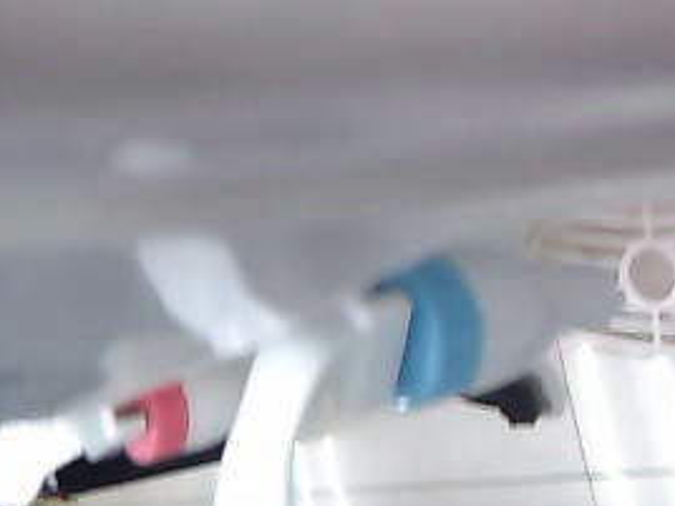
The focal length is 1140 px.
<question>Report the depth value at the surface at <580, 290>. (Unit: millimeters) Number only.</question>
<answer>199</answer>
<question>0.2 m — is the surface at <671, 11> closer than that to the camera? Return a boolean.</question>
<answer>True</answer>
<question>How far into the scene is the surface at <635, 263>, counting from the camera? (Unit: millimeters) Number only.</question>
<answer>391</answer>
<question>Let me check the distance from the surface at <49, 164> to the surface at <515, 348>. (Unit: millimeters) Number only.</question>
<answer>130</answer>
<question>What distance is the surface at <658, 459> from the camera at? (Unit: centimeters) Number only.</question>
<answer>111</answer>
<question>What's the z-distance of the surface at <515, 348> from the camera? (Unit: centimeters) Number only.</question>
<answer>19</answer>
